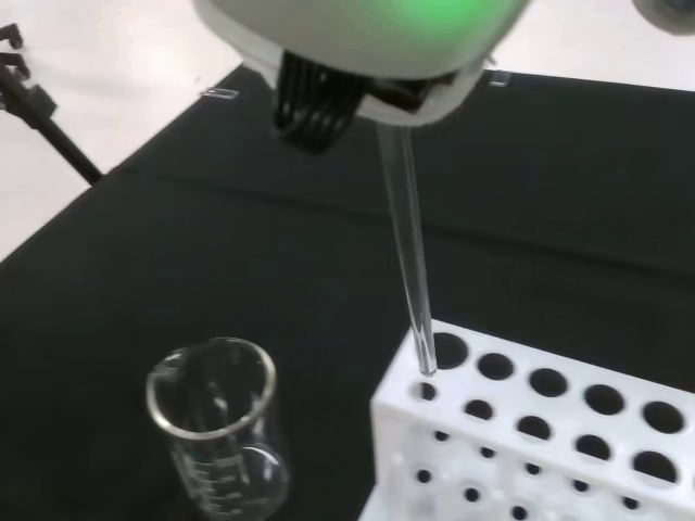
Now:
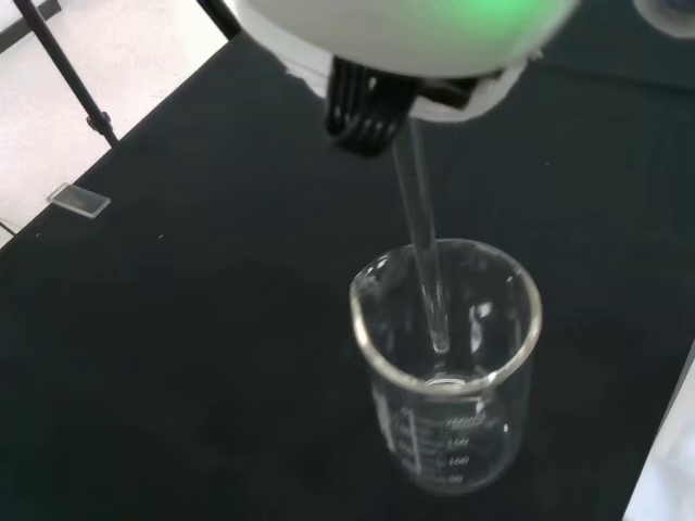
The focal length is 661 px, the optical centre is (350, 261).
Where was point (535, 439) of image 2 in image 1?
[303, 482]
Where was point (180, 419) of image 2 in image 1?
[31, 493]
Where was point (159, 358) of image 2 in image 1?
[15, 448]
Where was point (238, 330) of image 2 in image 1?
[83, 421]
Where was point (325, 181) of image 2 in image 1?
[164, 299]
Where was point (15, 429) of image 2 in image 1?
out of view
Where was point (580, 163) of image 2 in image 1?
[357, 279]
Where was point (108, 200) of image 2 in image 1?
out of view
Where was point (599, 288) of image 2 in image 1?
[360, 370]
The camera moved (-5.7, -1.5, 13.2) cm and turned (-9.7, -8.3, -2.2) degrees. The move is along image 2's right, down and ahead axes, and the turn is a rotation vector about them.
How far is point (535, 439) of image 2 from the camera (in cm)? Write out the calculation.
Same point in image 1: (303, 482)
Lens distortion: small
With the camera's turn undone = (303, 482) rotated by (9.7, 8.3, 2.2) degrees = (393, 363)
Disparity in x = 393 - 535 = -142 px
Pixels from centre = 393 - 350 = 43 px
Depth = (focal length * move right - pixels from centre * move ahead) / disparity = (661 * (-5.7) - 43 * 13.2) / (-142) = (-3767.7 - 567.6) / (-142) = -4335.3 / (-142) = 30.5 cm
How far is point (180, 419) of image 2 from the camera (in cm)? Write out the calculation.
Same point in image 1: (31, 493)
Lens distortion: small
With the camera's turn undone = (31, 493) rotated by (9.7, 8.3, 2.2) degrees = (147, 355)
Disparity in y = 355 - 419 = -64 px
Pixels from centre = 355 - 261 = 94 px
Depth = (focal length * move down - pixels from centre * move ahead) / disparity = (661 * (-1.5) - 94 * 13.2) / (-64) = (-991.5 - 1240.8) / (-64) = -2232.3 / (-64) = 34.9 cm
